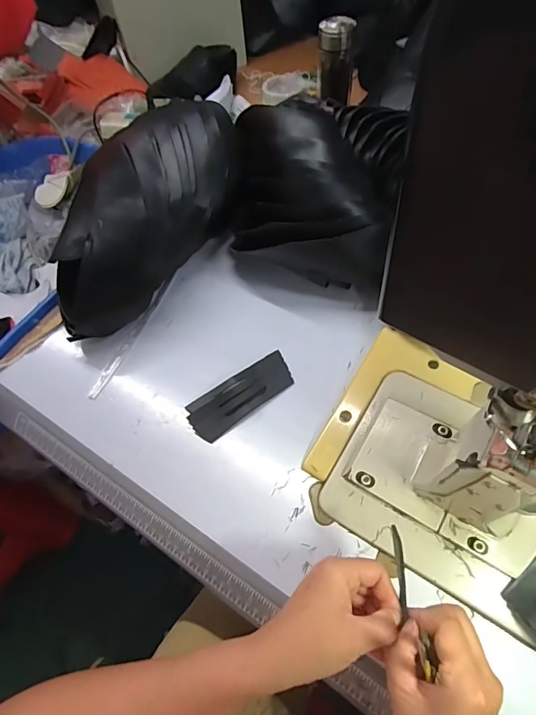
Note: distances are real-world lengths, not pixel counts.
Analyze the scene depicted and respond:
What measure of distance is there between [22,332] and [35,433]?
0.15 m

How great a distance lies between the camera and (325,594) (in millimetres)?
300

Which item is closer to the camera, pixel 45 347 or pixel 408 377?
pixel 408 377

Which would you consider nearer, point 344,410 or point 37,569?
point 344,410

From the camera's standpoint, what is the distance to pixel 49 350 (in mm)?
565

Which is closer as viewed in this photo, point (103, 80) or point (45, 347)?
point (45, 347)

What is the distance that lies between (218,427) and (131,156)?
1.119ft

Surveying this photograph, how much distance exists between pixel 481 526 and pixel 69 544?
3.723ft

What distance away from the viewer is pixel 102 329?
546 mm

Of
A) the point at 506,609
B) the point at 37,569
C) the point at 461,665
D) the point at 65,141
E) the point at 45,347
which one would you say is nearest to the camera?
the point at 461,665

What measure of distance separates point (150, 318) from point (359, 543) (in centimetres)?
38.1

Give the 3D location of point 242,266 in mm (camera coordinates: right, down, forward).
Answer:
(-38, -134, 627)

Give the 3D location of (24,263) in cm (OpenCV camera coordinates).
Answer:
(-47.0, -18.2, 82.1)

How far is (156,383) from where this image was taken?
52.7 centimetres

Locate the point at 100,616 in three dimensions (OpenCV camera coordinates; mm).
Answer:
(-503, 775, 1272)

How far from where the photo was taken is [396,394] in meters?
0.47

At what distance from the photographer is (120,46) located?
1024mm

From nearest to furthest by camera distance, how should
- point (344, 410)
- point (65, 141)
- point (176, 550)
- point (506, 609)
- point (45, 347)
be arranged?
point (506, 609), point (176, 550), point (344, 410), point (45, 347), point (65, 141)

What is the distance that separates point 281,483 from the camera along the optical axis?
0.45m

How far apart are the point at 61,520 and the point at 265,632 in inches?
40.01

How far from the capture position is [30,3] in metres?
0.73

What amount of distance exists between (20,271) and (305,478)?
695mm

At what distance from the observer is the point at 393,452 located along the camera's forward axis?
43.4 cm
